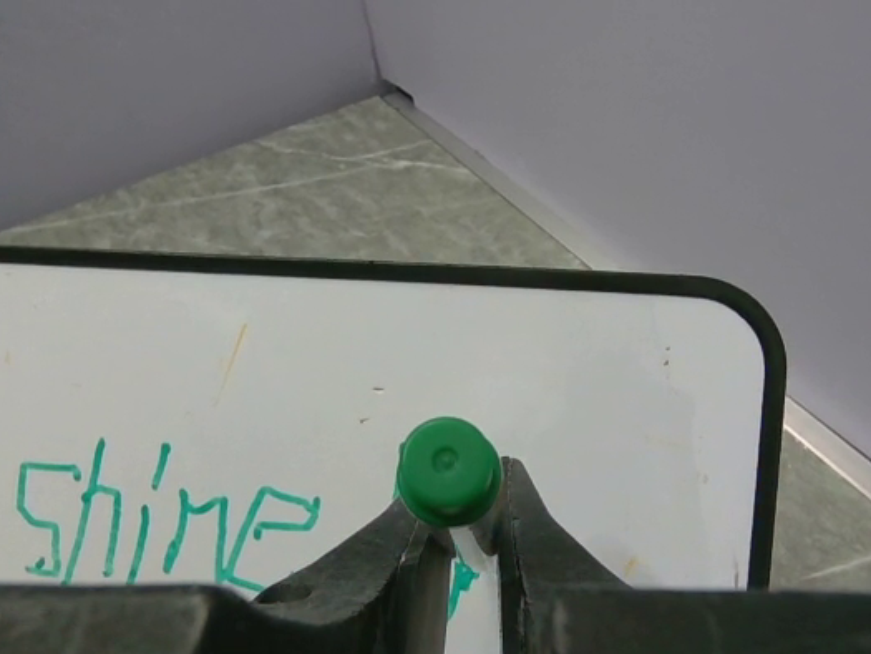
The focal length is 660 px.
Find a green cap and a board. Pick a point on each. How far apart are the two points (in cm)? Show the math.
Green cap: at (450, 465), depth ≈ 9.4 cm
Board: at (178, 419), depth ≈ 20.7 cm
Difference in the image plane ≈ 9.5 cm
Depth difference = 20.7 − 9.4 = 11.3 cm
Distance = √(difference in the image plane² + depth difference²) = √(9.5² + 11.3²) = 14.8 cm
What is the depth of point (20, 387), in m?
0.215
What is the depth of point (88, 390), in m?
0.212
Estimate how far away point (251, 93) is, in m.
0.651
